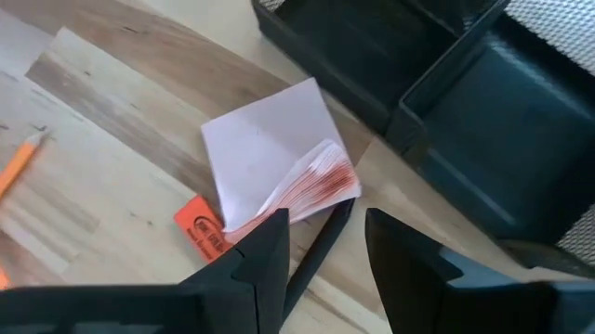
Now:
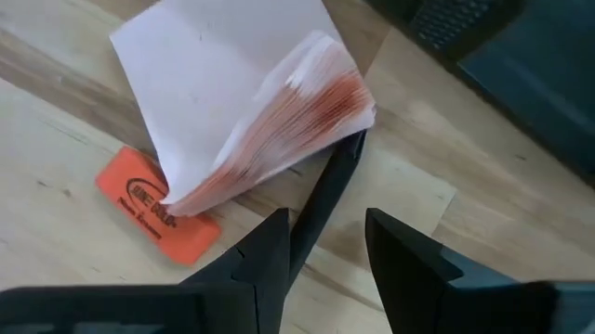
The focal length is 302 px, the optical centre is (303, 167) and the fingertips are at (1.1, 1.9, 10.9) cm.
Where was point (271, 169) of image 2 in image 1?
[294, 217]
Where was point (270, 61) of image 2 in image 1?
[300, 151]
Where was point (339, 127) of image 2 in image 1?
[338, 194]
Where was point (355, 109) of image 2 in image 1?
[348, 184]
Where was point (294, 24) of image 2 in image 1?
[316, 132]
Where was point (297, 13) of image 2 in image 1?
[318, 126]
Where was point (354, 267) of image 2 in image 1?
[342, 294]
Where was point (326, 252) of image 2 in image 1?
[322, 281]
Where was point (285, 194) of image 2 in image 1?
[299, 236]
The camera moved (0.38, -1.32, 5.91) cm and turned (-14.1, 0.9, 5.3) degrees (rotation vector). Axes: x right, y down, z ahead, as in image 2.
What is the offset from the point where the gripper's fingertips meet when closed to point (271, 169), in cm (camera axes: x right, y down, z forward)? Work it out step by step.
Same point in image 1: (294, 217)
Lens distortion: small
Corrected for the turn = (294, 217) rotated by (14.1, -0.9, -5.3) degrees = (291, 143)
Disparity in y = 143 - 169 = -26 px
Pixels from centre = 143 - 167 = -24 px
Depth = (focal length * move down - pixels from centre * move ahead) / disparity = (302 * (-1.32) - (-24) * 5.91) / (-26) = (-398.64 - (-141.84)) / (-26) = -256.8 / (-26) = 9.9 cm
Right of the camera = (x - centre x) * depth / focal length = (271 - 303) * 9.9 / 302 = -1.0 cm
Down from the camera = (y - centre y) * depth / focal length = (169 - 167) * 9.9 / 302 = 0.1 cm
From the fingertips = (right, down, depth) - fingertips = (-1.0, 0.1, 9.9) - (1.1, 1.9, 10.9) = (-2.1, -1.8, -1.0) cm
Between the fingers? no
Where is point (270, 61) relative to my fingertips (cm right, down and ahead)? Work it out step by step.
Same point in image 1: (300, 151)
Lens distortion: small
Corrected for the turn = (300, 151) rotated by (14.1, -0.9, -5.3) degrees = (290, 75)
Disparity in x = 290 - 270 = 20 px
Pixels from centre = 290 - 303 = -13 px
Depth = (focal length * move right - pixels from centre * move ahead) / disparity = (302 * 0.38 - (-13) * 5.91) / 20 = (114.76 - (-76.83)) / 20 = 191.59 / 20 = 9.6 cm
Right of the camera = (x - centre x) * depth / focal length = (270 - 303) * 9.6 / 302 = -1.0 cm
Down from the camera = (y - centre y) * depth / focal length = (61 - 167) * 9.6 / 302 = -3.4 cm
From the fingertips = (right, down, depth) - fingertips = (-1.0, -3.4, 9.6) - (1.1, 1.9, 10.9) = (-2.1, -5.3, -1.3) cm
Between the fingers? no
